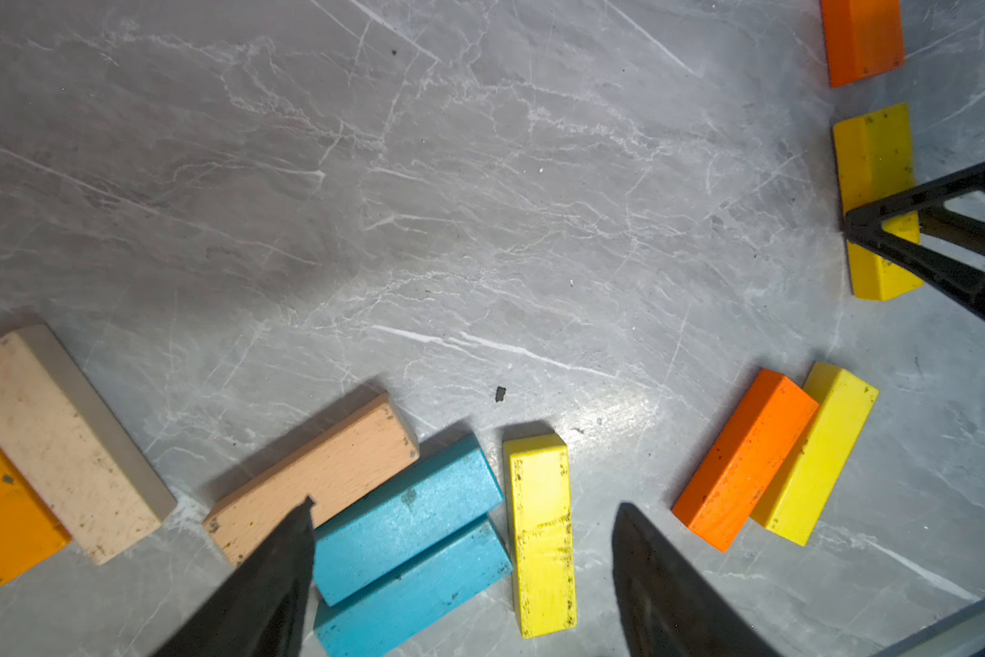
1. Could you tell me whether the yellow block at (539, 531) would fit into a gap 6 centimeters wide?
Yes
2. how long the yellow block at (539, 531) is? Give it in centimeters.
9.4 centimeters
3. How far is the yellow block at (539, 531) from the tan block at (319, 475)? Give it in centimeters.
10.6 centimeters
